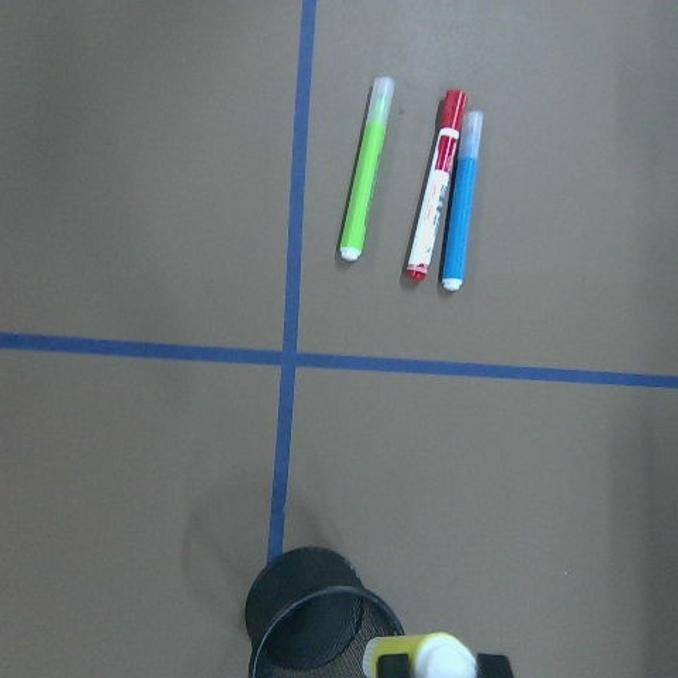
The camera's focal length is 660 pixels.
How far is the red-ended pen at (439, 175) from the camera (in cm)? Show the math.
Actual size ≈ 14.6 cm
Endpoints: (415, 278), (459, 91)
Apparent size = √((459 - 415)² + (278 - 91)²) = 192 px
Distance = focal length × actual size / apparent size = 660 × 14.6 / 192 = 50.2 cm
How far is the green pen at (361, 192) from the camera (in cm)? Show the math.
Actual size ≈ 14.1 cm
Endpoints: (348, 261), (385, 77)
Apparent size = √((385 - 348)² + (261 - 77)²) = 188 px
Distance = focal length × actual size / apparent size = 660 × 14.1 / 188 = 49.5 cm
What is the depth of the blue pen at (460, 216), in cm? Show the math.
Actual size ≈ 13.8 cm
Endpoints: (451, 291), (473, 112)
Apparent size = √((473 - 451)² + (291 - 112)²) = 180 px
Distance = focal length × actual size / apparent size = 660 × 13.8 / 180 = 50.6 cm
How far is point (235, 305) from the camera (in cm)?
45.2
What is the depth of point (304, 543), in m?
0.458
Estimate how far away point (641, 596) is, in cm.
53.1
